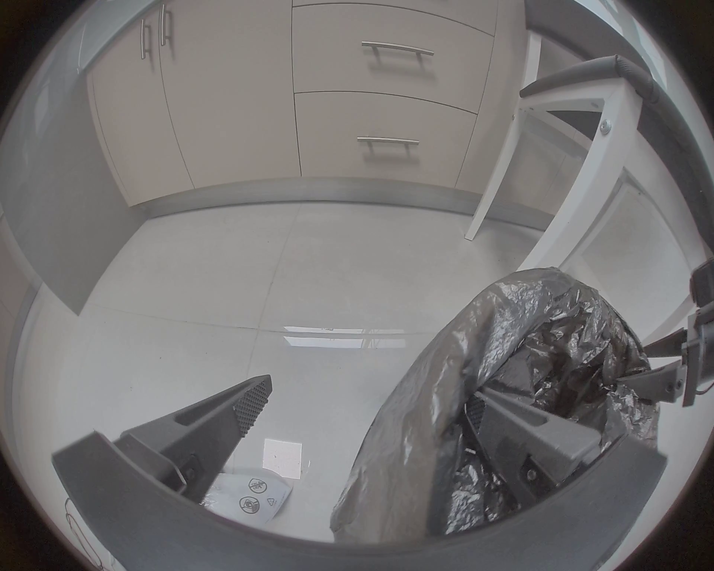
Estimate depth: the point at (260, 425). I need it in centimetres. Digits only. 23.1
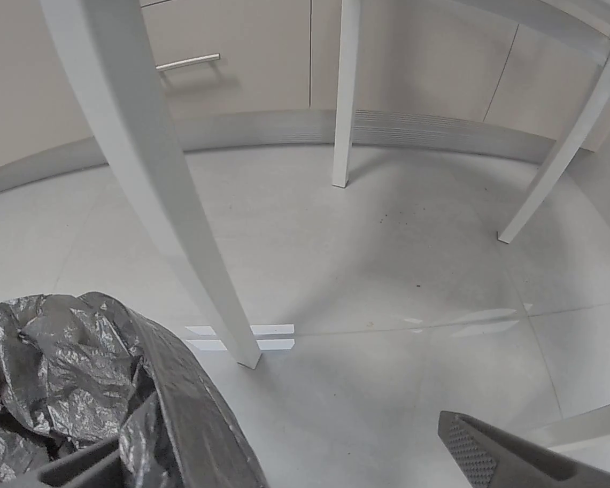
Estimate depth: the point at (508, 103). I need it in centimetres. Digits only. 47.6
